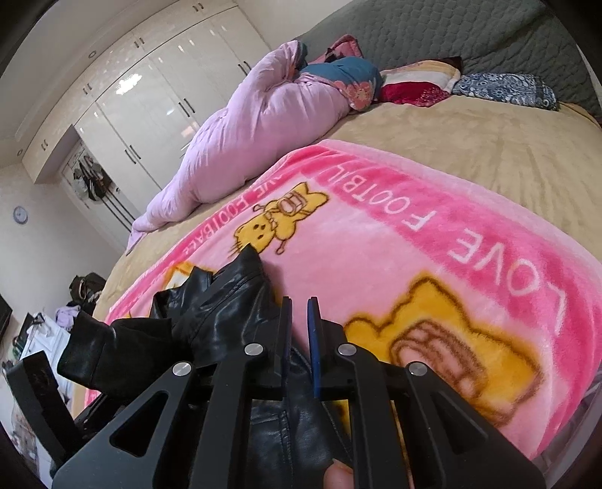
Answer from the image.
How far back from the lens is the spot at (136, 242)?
I'd say 1.37 m.

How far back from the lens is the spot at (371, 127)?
I'd say 0.63 m.

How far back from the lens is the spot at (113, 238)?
I'd say 2.70 m.

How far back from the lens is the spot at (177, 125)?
I'd say 2.03 m.

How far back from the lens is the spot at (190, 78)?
I'd say 1.83 m.

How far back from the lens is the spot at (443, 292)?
I'd say 0.19 m.

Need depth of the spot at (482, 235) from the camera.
About 0.20 m from the camera.

